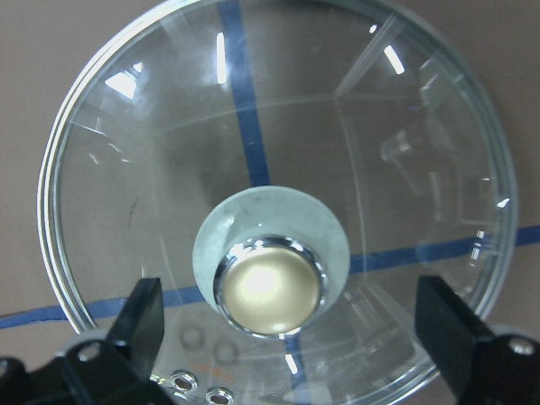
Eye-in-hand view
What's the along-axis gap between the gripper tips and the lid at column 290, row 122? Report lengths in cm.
5.9

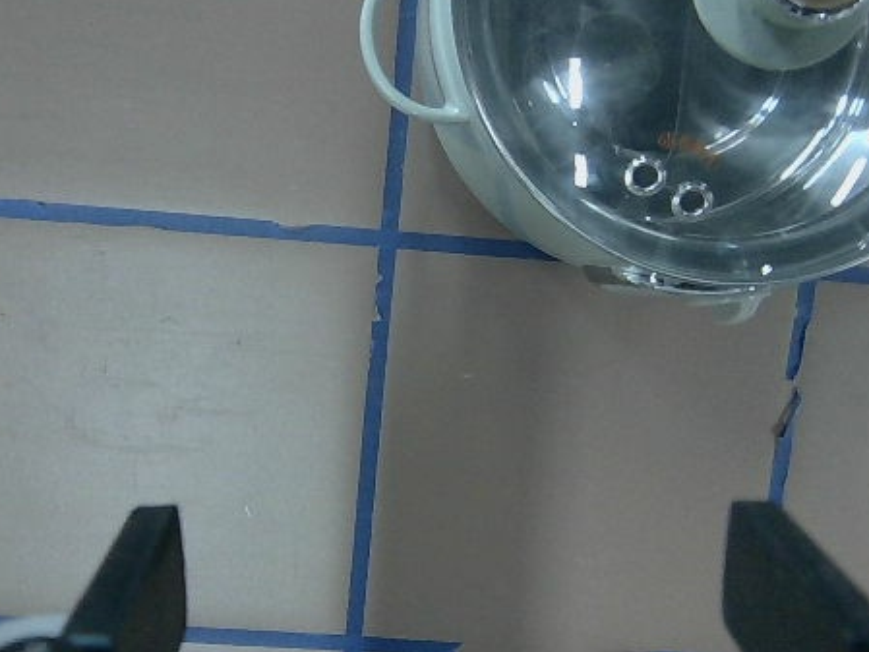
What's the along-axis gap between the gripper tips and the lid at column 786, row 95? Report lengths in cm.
31.0

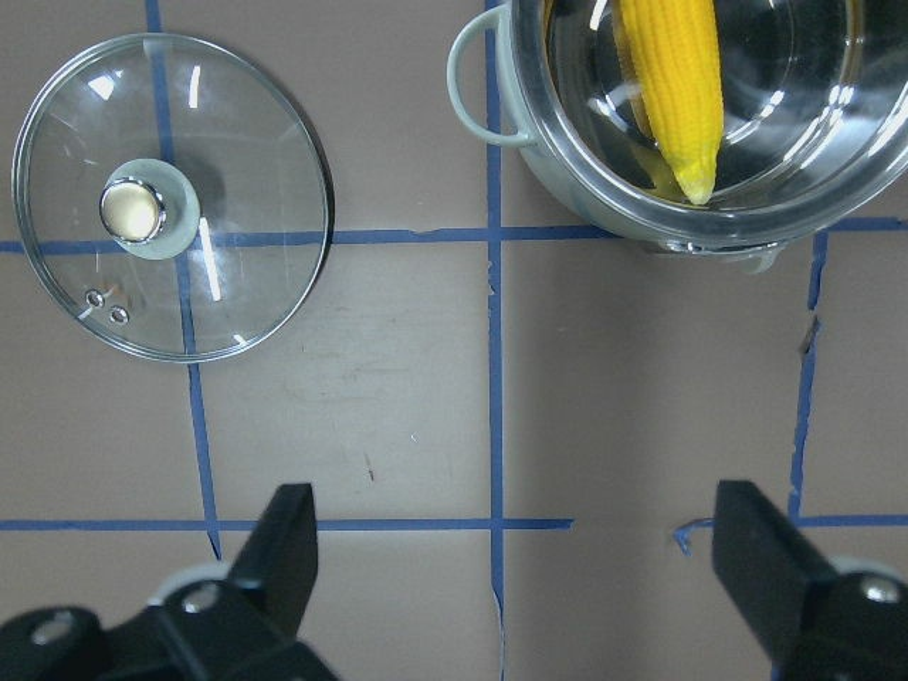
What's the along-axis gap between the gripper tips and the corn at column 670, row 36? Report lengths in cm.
25.1

